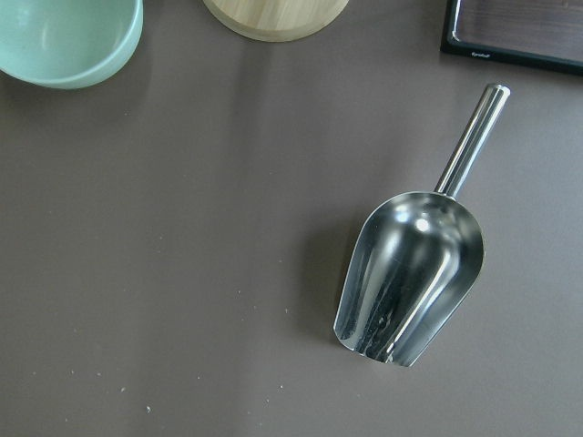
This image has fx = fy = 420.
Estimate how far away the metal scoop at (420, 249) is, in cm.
32.9
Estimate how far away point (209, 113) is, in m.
0.373
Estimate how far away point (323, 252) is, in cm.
36.3
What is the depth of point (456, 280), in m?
0.333
